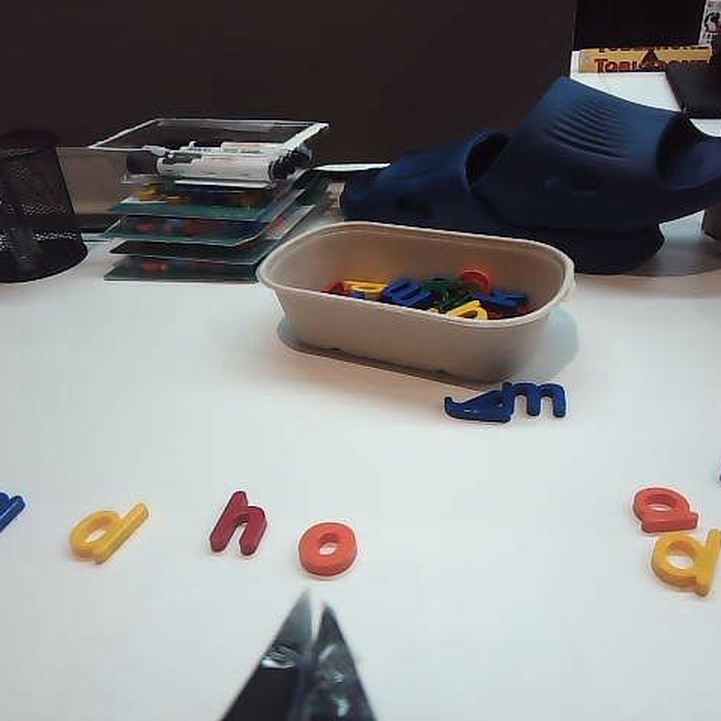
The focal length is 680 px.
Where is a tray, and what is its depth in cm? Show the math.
Position in the image: (412, 323)
Edges: (263, 284), (548, 316)
Size in the image = sqrt((548 - 263)^2 + (316 - 284)^2) = 287 px
Real size ≈ 16.5 cm
Distance from the camera = focal length * real size / size in the image = 680 * 16.5 / 287 = 39.1 cm
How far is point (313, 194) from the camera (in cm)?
63.3
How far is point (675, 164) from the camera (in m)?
0.47
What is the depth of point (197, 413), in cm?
38.4
